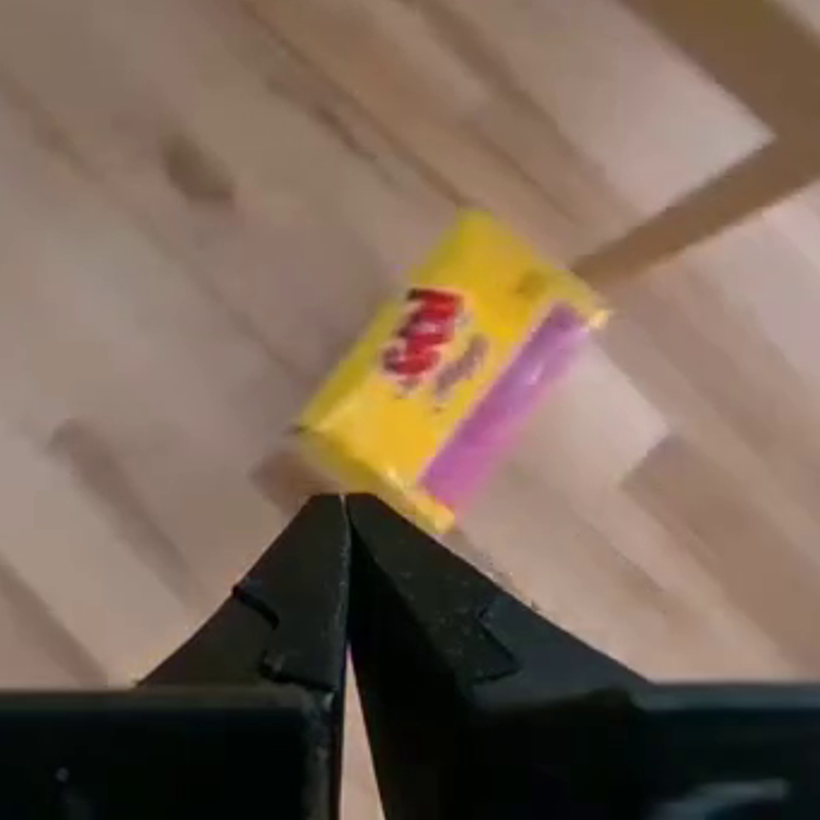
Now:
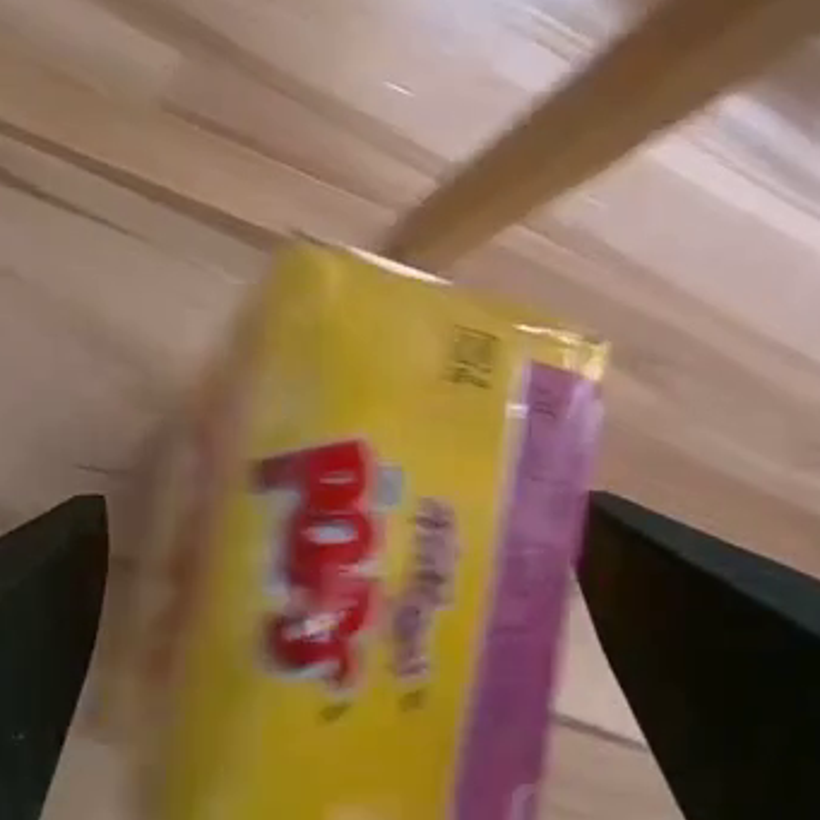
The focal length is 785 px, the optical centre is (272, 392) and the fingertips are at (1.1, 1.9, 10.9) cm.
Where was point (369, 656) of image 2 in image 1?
[425, 383]
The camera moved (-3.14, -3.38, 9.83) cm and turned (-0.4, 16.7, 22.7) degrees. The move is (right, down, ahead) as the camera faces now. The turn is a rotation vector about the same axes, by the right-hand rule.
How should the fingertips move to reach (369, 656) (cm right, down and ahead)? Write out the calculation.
Same point in image 1: (425, 383)
Lens distortion: small
With the camera's turn undone = (425, 383) rotated by (0.4, -16.7, -22.7) degrees = (184, 365)
Disparity in y = 365 - 656 = -291 px
Pixels from centre = 365 - 392 = -27 px
Depth = (focal length × move down - pixels from centre × move ahead) / disparity = (785 × (-3.38) - (-27) × 9.83) / (-291) = (-2653.3 - (-265.41)) / (-291) = -2387.89 / (-291) = 8.2 cm
Right of the camera = (x - centre x) × depth / focal length = (369 - 272) × 8.2 / 785 = 1.0 cm
Down from the camera = (y - centre y) × depth / focal length = (656 - 392) × 8.2 / 785 = 2.8 cm
Offset = (right, down, depth) - fingertips = (1.0, 2.8, 8.2) - (1.1, 1.9, 10.9) = (-0.1, 0.9, -2.7) cm
Would the fingertips close on that exact spot? maybe
